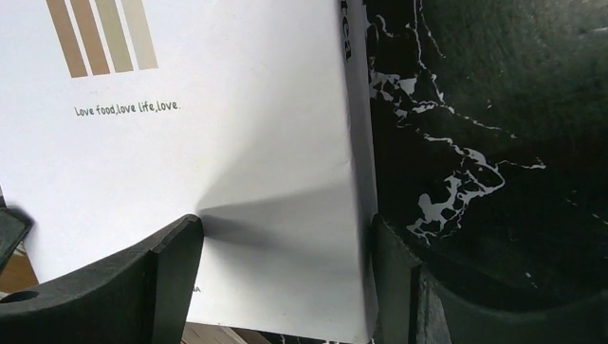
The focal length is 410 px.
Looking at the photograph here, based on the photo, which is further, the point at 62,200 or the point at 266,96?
the point at 62,200

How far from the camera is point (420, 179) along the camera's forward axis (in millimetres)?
151

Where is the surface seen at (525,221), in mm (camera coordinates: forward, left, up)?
(126, -69, -15)

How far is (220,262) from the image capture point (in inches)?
6.05

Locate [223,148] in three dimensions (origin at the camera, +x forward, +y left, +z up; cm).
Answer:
(13.6, 2.7, 0.8)

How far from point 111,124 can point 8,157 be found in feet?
0.196

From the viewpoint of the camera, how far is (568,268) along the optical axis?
0.398ft

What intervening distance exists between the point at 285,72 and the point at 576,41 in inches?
2.99

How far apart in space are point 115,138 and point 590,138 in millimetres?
150

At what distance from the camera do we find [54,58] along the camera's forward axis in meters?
0.145

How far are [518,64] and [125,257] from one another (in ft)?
0.379

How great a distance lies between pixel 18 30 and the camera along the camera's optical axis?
0.145 meters

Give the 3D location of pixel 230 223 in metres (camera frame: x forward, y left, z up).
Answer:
(0.146, 0.026, -0.018)

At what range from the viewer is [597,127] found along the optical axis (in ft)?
0.342

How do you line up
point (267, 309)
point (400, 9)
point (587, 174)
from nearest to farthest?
point (587, 174)
point (400, 9)
point (267, 309)

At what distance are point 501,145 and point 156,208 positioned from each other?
12.1 centimetres

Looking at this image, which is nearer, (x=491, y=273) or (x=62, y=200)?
(x=491, y=273)

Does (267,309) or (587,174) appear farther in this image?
(267,309)

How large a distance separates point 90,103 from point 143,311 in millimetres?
86

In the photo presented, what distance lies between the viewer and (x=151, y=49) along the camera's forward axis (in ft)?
0.431

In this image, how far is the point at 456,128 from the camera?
133mm

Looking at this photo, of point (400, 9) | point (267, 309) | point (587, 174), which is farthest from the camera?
point (267, 309)

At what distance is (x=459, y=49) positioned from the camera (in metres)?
0.124
